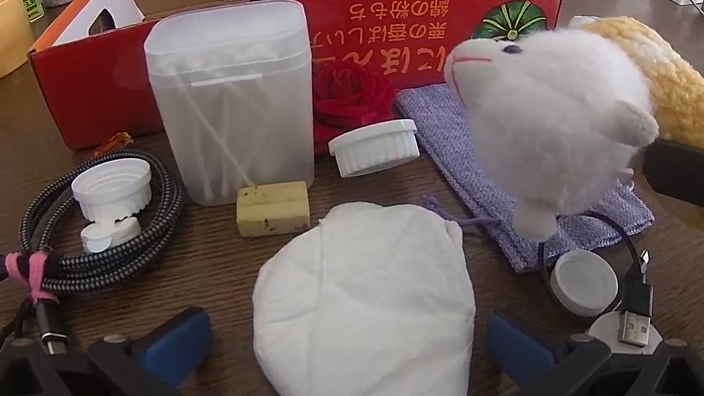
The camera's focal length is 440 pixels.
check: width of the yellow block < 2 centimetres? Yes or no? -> No
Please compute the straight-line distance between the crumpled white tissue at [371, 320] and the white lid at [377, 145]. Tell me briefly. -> About 7.5 centimetres.
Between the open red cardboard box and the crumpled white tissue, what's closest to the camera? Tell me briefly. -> The crumpled white tissue is closest.
